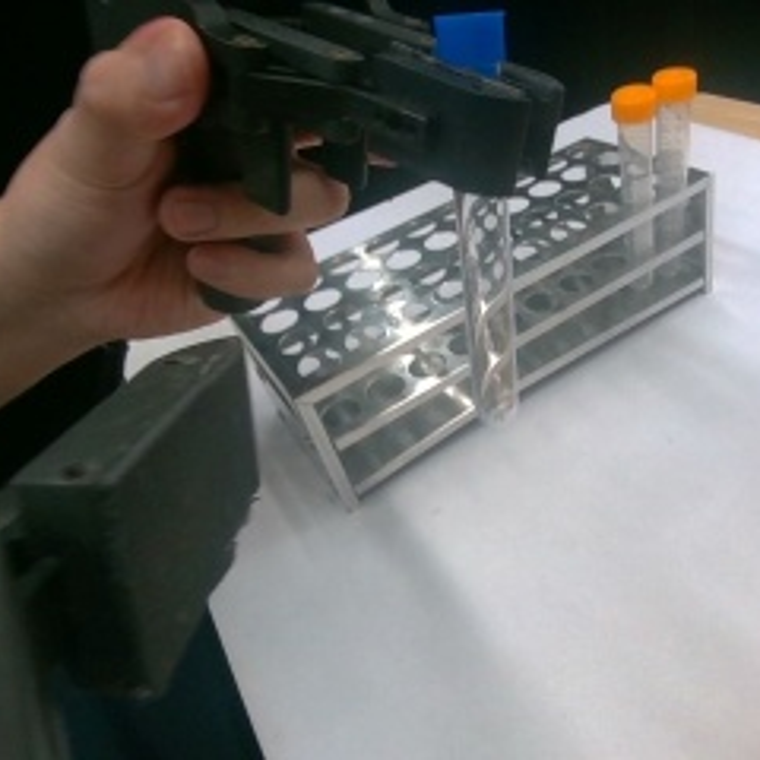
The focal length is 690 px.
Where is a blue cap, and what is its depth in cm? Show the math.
Pixel: (470, 33)
Edge pixels: (439, 46), (506, 41)
Apparent size = sqrt((506 - 439)^2 + (46 - 41)^2) = 67 px
Physical size: about 1.6 cm
Distance = focal length * physical size / apparent size = 690 * 1.6 / 67 = 16.5 cm
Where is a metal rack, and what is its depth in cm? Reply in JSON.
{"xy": [353, 343], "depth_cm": 30.4}
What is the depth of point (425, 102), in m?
0.159
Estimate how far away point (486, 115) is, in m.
0.153
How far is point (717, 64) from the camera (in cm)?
125.5
